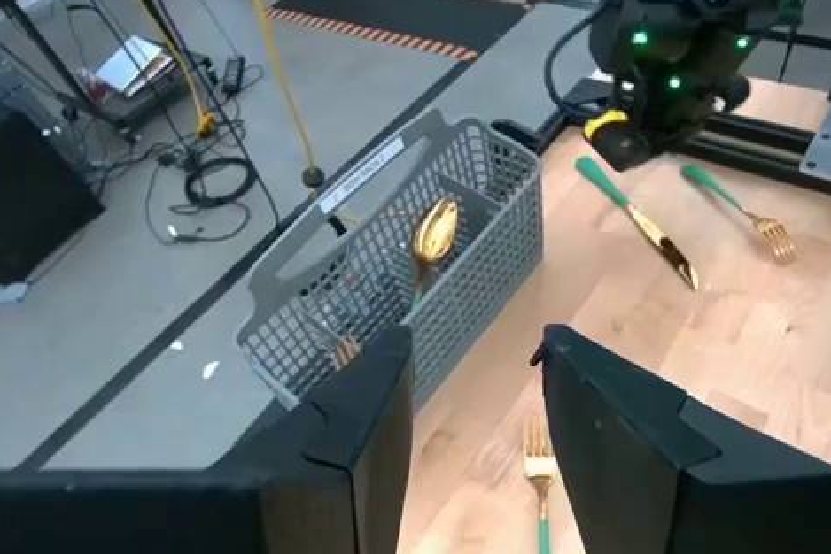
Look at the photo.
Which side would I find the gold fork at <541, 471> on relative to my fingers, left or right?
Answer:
Right.
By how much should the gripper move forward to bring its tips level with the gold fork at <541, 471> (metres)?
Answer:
0.300 meters.
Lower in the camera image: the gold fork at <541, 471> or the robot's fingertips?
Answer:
The gold fork at <541, 471>.
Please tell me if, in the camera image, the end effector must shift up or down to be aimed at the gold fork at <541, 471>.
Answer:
Down.
